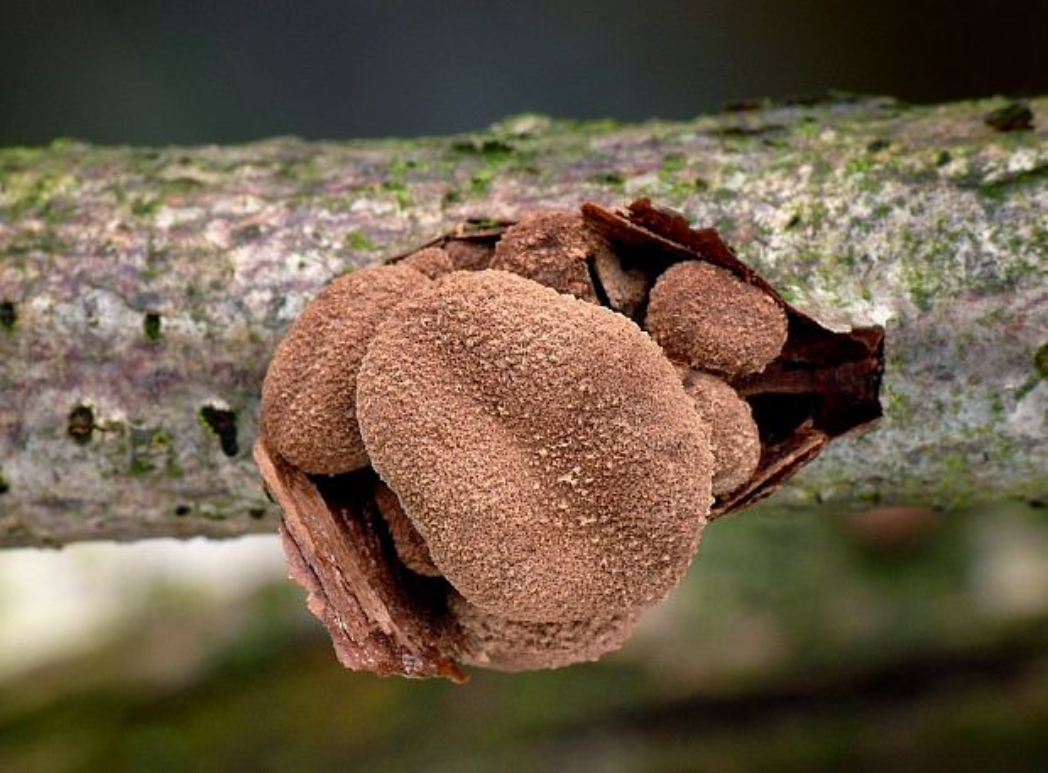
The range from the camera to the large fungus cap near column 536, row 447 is six centimetres.
